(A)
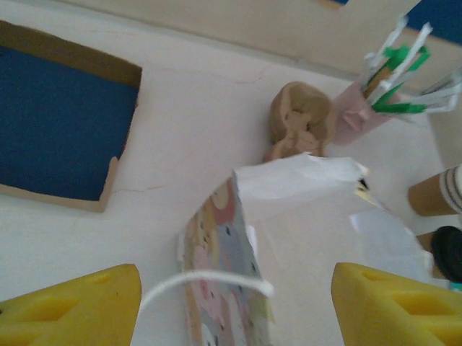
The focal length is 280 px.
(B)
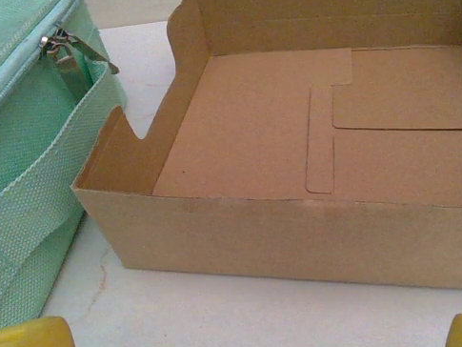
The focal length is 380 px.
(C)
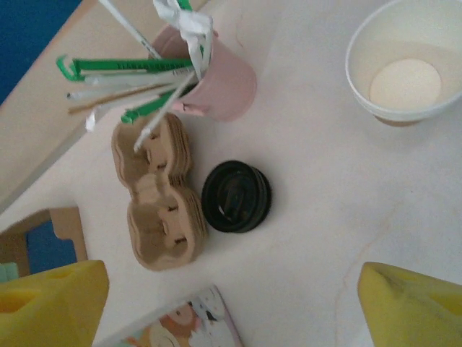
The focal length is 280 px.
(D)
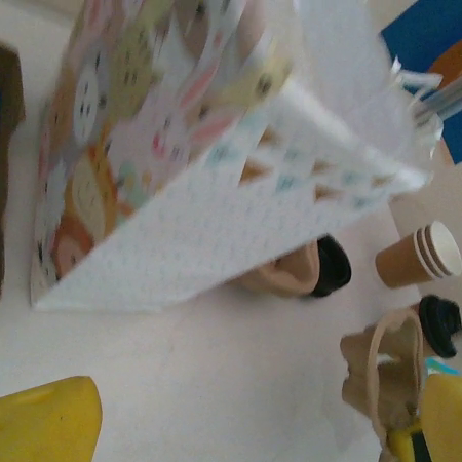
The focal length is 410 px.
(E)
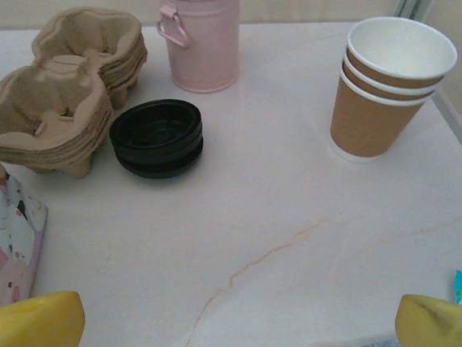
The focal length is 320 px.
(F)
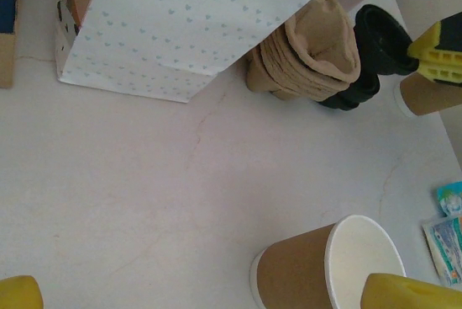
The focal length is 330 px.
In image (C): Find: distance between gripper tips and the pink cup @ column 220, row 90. 26.7 centimeters
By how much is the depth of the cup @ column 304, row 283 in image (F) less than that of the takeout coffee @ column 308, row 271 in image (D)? 22.0 centimeters
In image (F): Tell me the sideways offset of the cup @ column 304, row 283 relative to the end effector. right: 7.2 centimeters
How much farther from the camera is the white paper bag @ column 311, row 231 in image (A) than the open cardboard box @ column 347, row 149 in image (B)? 25.8 centimeters
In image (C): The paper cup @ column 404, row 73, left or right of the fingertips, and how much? right: 16.8 centimeters
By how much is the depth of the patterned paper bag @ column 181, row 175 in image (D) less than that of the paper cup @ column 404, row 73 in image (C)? 9.5 centimeters
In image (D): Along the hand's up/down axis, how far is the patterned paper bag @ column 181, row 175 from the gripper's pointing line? up: 2.2 centimeters
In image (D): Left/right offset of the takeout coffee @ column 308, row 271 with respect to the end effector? right: 5.7 centimeters
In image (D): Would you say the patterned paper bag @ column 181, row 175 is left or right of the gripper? left
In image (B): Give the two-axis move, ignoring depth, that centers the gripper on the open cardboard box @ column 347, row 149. right: 5.3 centimeters; up: 0.1 centimeters
